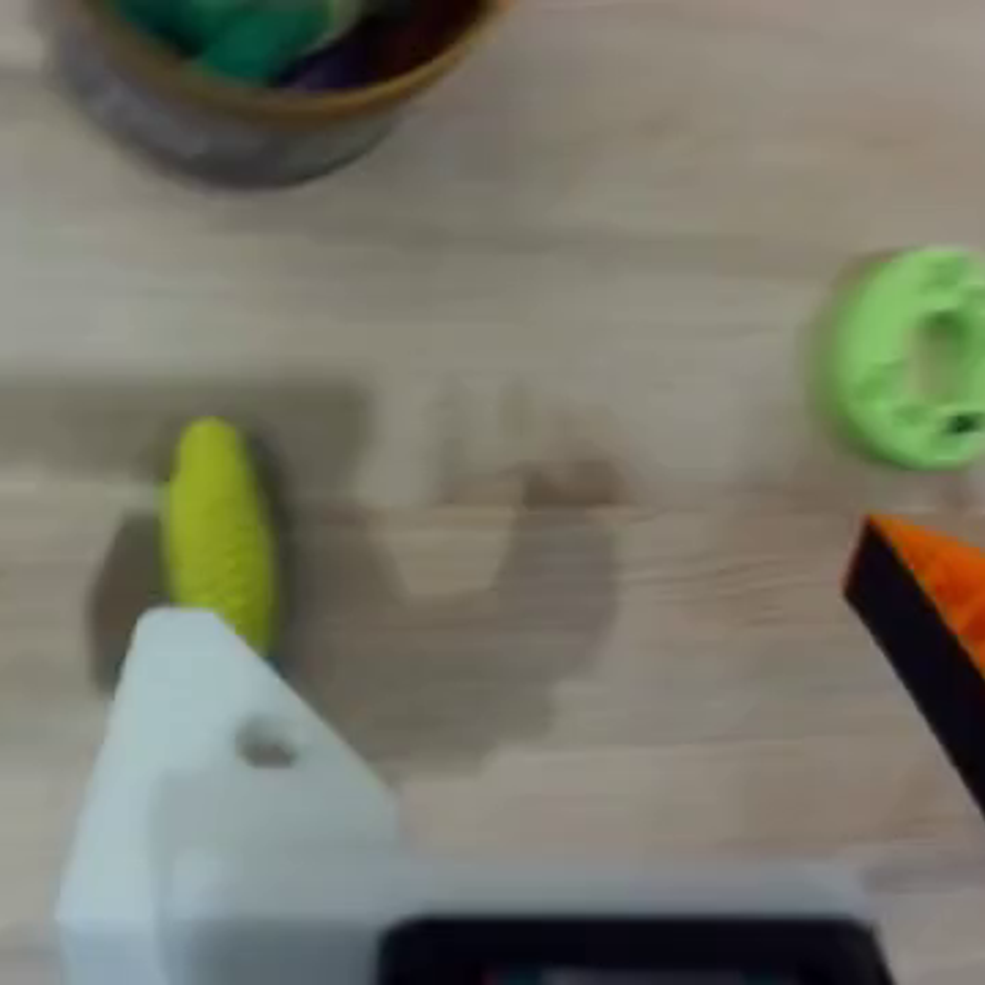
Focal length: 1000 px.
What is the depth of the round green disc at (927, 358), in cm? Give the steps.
Actual span ~ 8.9 cm
Edges: (927, 247), (927, 469)
Span in pixels = 469 - 247 = 222 px
Depth = focal length * actual span / span in pixels = 1000 * 8.9 / 222 = 40.1 cm
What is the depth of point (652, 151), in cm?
38.8
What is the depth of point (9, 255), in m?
0.328
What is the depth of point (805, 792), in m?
0.413
